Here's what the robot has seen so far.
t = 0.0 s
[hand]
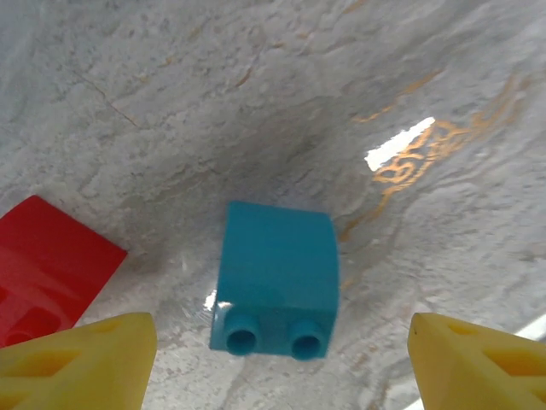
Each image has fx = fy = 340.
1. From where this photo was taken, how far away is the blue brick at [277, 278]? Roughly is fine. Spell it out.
Eight centimetres
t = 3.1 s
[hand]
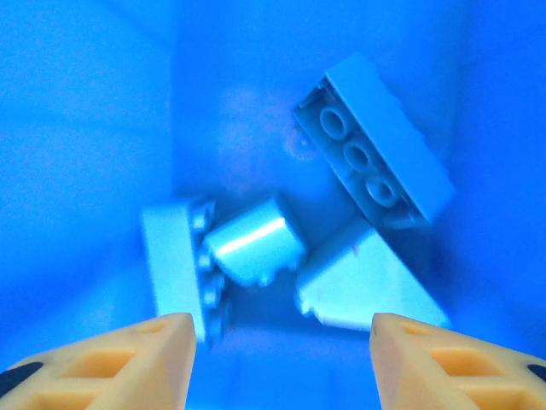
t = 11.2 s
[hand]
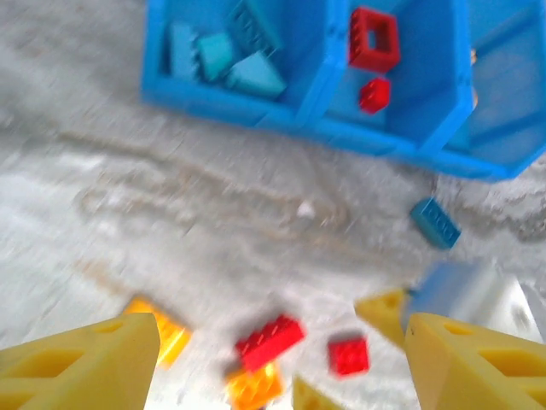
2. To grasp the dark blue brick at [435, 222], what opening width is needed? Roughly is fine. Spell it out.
Four centimetres
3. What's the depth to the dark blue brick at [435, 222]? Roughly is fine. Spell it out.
Forty-two centimetres
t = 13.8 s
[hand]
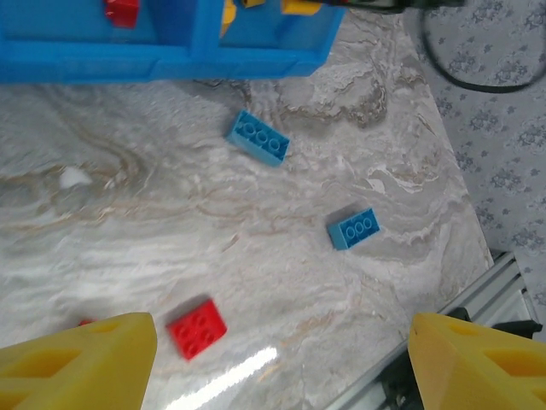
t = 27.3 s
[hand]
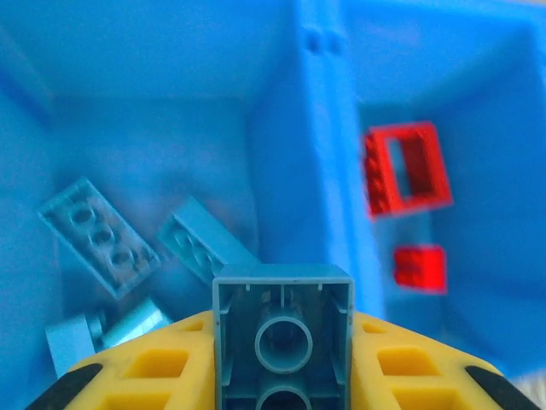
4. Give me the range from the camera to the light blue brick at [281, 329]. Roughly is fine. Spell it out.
Eight centimetres
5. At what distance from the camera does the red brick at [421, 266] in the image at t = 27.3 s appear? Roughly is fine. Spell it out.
Twenty-five centimetres
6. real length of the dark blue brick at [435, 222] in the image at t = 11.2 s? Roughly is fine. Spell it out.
Seven centimetres
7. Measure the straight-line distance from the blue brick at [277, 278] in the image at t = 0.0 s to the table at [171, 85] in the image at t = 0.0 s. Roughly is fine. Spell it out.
Six centimetres
